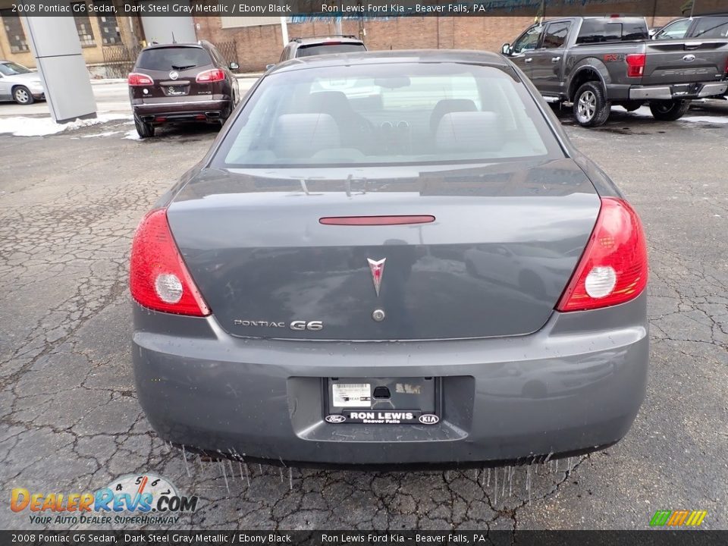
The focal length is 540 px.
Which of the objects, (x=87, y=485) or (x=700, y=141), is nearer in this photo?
(x=87, y=485)

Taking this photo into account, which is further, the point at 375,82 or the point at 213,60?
the point at 213,60

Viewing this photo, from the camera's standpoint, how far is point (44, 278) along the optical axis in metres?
4.28

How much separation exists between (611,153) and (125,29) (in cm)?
3628

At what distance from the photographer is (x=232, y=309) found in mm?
1727

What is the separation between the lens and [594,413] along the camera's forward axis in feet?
5.56

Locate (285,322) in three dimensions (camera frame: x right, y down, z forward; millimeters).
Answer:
(-249, 158, 1705)

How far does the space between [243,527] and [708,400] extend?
2.23 meters

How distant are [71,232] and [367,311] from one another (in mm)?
4720

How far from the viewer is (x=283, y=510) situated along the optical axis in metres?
2.08

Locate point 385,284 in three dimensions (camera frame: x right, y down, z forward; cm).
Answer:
(7, 4, 165)

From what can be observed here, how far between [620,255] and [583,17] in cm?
1022

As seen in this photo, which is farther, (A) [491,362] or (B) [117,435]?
(B) [117,435]

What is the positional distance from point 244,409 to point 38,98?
20.0 meters

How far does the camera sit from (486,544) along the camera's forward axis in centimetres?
192

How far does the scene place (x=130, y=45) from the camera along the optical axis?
35.1m

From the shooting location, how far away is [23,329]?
354cm

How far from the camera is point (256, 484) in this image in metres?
2.21

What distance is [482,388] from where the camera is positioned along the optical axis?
5.34 ft

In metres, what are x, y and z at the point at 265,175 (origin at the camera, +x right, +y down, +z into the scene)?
(-0.38, -0.38, 2.08)

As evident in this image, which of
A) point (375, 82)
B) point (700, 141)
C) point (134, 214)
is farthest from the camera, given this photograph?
point (700, 141)

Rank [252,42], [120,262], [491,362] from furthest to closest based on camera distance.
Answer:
1. [252,42]
2. [120,262]
3. [491,362]

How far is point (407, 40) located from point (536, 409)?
34.8 meters
